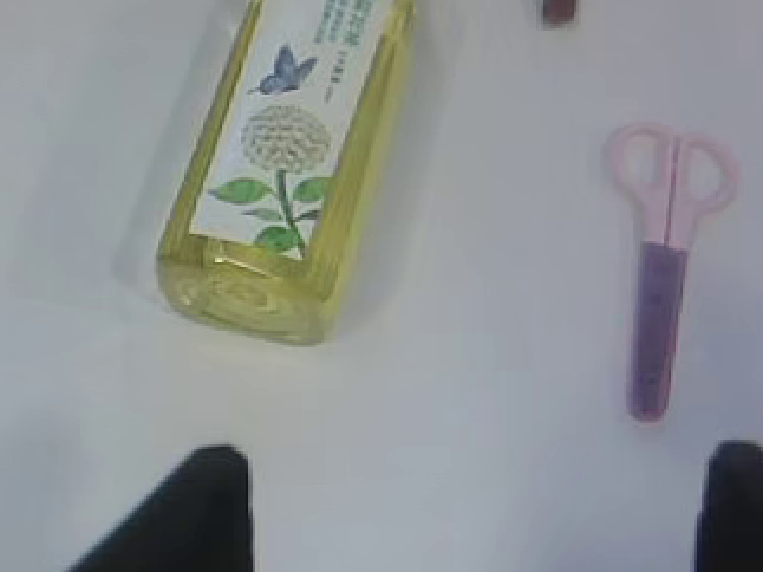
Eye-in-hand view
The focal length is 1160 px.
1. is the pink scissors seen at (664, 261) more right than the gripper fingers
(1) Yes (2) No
(1) Yes
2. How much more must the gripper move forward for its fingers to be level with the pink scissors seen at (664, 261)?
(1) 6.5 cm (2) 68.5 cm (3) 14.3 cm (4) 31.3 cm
(4) 31.3 cm
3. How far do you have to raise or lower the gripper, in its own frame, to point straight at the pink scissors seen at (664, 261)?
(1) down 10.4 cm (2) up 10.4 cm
(1) down 10.4 cm
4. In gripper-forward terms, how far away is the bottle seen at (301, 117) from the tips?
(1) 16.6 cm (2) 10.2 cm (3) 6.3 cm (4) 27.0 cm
(4) 27.0 cm
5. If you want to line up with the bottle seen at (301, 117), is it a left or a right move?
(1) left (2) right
(1) left
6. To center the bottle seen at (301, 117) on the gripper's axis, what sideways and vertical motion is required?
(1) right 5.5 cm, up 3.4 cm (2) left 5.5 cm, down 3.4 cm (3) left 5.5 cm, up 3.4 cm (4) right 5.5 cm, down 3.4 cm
(2) left 5.5 cm, down 3.4 cm
